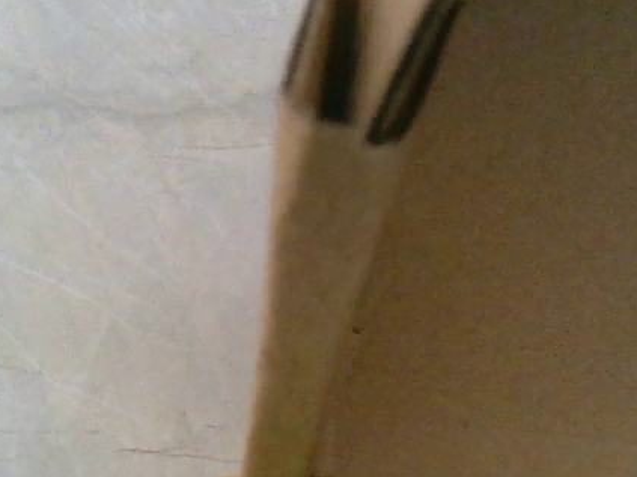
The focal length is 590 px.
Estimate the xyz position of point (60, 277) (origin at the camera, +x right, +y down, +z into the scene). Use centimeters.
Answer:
(-7.8, 1.2, 17.3)

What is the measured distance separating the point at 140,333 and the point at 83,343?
17 mm

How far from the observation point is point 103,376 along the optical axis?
17.1cm

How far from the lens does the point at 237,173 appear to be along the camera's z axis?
19.8 centimetres

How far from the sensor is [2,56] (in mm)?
180

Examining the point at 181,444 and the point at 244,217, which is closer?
the point at 181,444

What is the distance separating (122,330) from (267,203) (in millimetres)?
63

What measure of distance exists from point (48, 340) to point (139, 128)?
0.238ft

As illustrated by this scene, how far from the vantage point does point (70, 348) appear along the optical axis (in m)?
0.170

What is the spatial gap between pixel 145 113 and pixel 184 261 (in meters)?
0.050

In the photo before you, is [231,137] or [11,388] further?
[231,137]

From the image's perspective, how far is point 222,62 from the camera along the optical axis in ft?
0.667

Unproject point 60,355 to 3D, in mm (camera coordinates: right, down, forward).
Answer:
(-77, 35, 169)

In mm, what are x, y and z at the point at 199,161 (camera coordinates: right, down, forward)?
(-39, -25, 194)

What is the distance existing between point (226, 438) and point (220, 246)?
0.061 metres

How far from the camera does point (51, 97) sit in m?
0.182

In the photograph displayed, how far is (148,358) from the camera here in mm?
177

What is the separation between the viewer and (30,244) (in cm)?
17.2

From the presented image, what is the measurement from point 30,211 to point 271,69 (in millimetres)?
93

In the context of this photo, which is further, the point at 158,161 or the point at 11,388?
the point at 158,161

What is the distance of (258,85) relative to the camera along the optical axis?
0.676ft
